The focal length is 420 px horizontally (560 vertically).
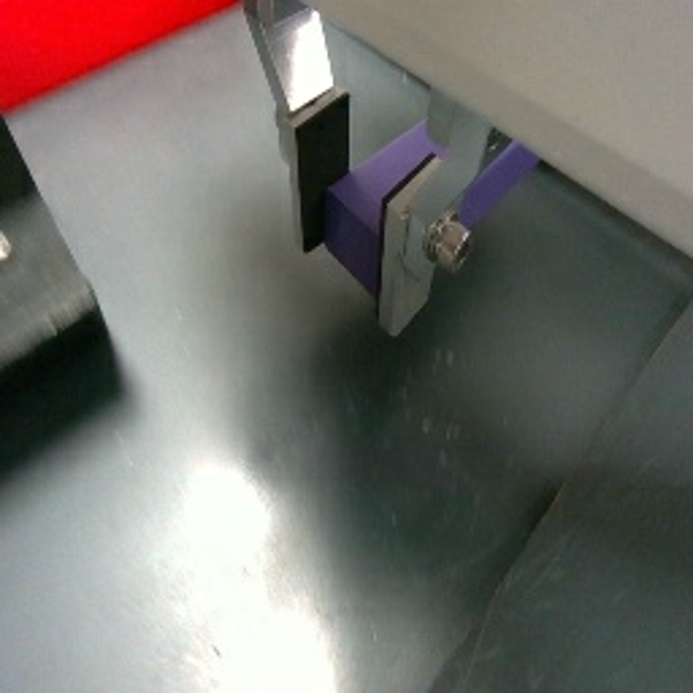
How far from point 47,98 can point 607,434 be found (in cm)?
31.4

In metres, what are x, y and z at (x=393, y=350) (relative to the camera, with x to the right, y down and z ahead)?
(0.021, 0.001, 0.164)

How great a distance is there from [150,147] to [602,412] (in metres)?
0.234

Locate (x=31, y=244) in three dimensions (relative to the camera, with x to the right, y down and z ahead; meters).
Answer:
(-0.133, -0.033, 0.180)

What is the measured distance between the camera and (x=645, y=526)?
104 mm

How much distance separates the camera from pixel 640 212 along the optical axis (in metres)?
0.060

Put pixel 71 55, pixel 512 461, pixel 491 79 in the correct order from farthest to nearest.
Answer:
pixel 71 55, pixel 512 461, pixel 491 79

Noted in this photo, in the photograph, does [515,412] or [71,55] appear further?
[71,55]

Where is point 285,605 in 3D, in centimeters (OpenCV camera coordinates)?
(-1.5, 5.6, 12.1)

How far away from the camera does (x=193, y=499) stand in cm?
13.5

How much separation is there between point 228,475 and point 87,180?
15.2cm

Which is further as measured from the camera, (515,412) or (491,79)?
(515,412)

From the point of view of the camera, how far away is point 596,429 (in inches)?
5.83

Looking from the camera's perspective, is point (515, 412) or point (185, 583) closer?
point (185, 583)

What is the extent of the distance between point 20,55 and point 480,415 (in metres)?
0.281

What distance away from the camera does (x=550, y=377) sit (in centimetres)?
15.8

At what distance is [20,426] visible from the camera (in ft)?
0.483

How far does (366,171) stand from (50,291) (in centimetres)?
13.1

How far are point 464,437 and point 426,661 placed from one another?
0.183 feet

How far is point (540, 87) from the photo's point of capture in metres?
0.063

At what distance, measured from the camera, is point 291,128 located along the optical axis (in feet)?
0.438

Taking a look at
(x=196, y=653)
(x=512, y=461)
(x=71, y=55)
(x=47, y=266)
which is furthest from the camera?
(x=71, y=55)

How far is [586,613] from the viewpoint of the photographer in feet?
0.314
